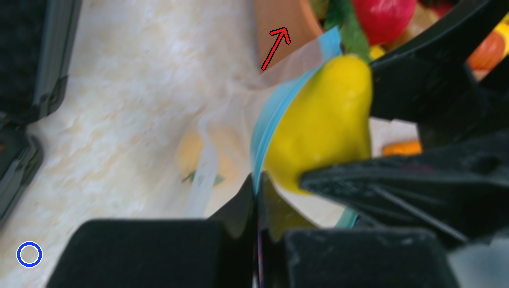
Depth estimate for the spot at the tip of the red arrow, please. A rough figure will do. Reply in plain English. Close to 28 centimeters.
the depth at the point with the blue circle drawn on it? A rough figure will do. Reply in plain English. Approximately 27 centimeters.
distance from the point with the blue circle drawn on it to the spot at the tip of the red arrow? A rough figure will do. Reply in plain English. Looks like 36 centimeters.
